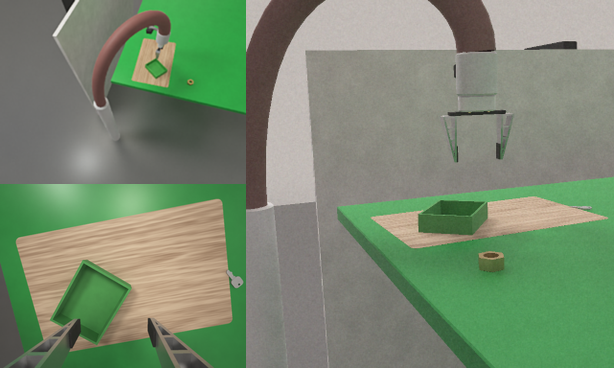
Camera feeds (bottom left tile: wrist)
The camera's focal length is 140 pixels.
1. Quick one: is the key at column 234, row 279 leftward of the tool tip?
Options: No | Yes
No
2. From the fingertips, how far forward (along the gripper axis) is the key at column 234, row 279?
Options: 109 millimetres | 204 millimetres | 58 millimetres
109 millimetres
